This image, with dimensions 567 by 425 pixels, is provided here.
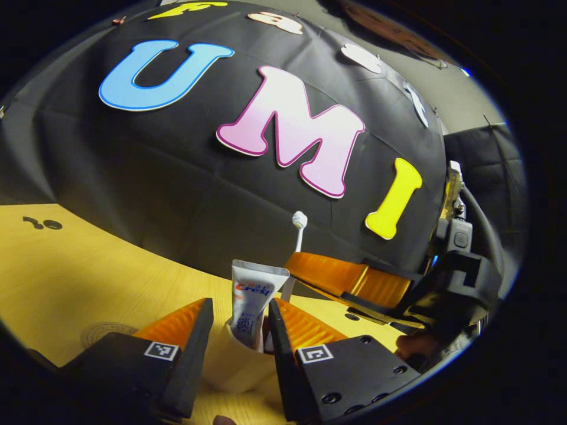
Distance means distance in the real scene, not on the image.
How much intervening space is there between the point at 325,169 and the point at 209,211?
1.021 feet

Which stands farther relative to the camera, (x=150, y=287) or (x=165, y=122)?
(x=165, y=122)

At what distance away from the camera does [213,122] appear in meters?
0.352

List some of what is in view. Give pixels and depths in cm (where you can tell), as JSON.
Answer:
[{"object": "round coaster", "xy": [97, 334]}, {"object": "white cup", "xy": [237, 366]}, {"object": "wooden desktop", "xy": [68, 277]}, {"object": "toothpaste", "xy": [253, 301], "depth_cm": 12.6}]

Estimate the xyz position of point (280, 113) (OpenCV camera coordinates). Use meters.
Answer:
(0.005, -0.267, 0.397)

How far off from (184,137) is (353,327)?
686mm

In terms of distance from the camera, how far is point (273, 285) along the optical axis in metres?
0.125

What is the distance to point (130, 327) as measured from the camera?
0.135m

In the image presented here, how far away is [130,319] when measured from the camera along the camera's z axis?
14.9cm

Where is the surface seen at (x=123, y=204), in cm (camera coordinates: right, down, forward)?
(-38.6, -2.6, 33.9)

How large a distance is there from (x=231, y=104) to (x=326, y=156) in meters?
0.271

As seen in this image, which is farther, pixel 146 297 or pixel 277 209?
pixel 277 209

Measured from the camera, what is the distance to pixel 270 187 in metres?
0.436

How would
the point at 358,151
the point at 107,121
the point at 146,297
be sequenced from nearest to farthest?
the point at 146,297
the point at 107,121
the point at 358,151

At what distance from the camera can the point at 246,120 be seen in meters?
0.373

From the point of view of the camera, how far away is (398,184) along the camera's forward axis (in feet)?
1.877

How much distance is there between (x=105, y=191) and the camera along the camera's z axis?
309mm

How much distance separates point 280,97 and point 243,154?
20.0cm
